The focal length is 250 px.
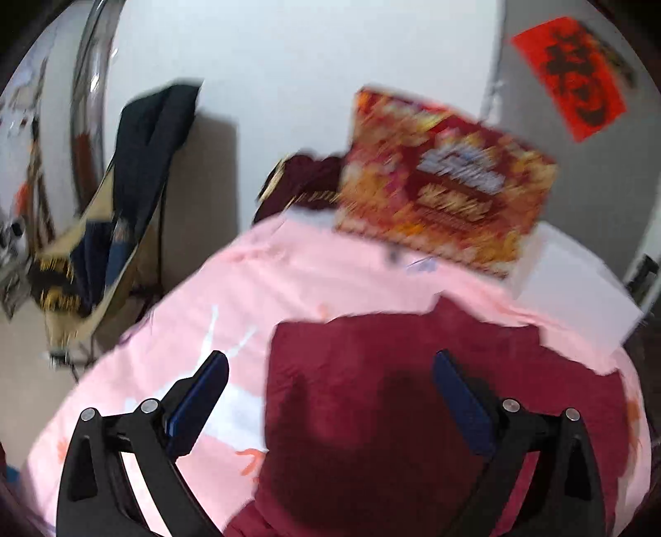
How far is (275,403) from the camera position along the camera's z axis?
17.8 cm

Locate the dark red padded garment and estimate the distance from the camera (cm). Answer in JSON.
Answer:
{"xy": [413, 413], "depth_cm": 18.3}

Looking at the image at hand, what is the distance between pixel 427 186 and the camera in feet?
1.342

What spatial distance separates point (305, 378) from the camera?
0.199 metres

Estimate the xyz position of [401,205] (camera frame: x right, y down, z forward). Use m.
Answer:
(0.129, -0.140, 0.444)

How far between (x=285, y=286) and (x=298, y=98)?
1.746 feet

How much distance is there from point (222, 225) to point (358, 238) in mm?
567

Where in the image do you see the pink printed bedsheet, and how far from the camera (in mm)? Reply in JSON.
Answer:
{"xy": [248, 298], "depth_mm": 299}

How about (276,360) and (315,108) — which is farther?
(315,108)

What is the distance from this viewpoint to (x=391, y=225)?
0.473 m

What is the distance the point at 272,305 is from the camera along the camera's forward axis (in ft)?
0.975

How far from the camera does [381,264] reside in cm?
42.2

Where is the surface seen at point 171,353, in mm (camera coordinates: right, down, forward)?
(-161, 72, 213)

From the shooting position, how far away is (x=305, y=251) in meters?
0.399

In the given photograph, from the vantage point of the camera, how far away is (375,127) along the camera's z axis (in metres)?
0.370

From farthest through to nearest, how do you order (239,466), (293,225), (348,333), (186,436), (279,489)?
(293,225) > (348,333) > (239,466) > (279,489) > (186,436)

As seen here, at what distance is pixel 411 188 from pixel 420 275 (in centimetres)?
15.6

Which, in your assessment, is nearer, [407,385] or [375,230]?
[407,385]

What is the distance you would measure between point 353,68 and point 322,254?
486 mm
